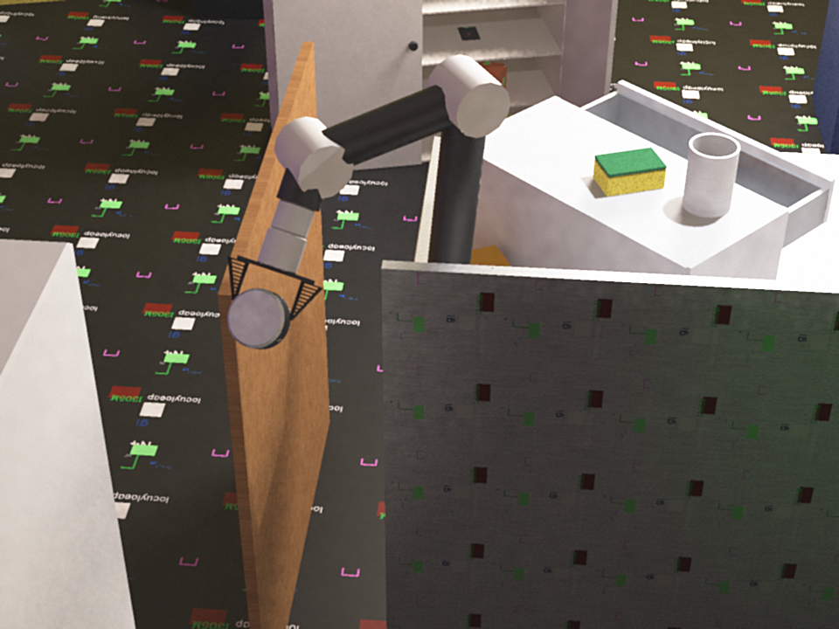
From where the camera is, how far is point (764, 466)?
87.04 inches

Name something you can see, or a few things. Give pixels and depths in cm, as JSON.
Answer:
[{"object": "mug", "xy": [710, 175], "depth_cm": 220.4}, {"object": "sponge", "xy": [629, 171], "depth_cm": 227.7}]

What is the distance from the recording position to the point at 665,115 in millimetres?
2568

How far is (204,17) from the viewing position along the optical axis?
504.0 centimetres

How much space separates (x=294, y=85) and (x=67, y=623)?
1.27 meters

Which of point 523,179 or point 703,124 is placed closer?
point 523,179

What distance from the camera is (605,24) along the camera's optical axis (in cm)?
370.7

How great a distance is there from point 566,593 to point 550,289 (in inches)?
23.94

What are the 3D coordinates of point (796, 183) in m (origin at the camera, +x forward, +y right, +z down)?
(2.411, 0.615, -0.213)

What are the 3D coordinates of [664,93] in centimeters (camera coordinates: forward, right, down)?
(461.6, 76.6, -69.2)

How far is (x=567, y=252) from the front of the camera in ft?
7.63

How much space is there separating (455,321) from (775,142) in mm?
2533

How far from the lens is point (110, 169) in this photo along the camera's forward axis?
4.23m

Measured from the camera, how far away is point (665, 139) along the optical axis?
8.501ft

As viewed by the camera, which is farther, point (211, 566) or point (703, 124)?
point (211, 566)

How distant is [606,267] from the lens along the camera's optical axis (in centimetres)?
227.2

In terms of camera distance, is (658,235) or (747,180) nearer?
(658,235)

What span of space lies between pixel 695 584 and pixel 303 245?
858 mm
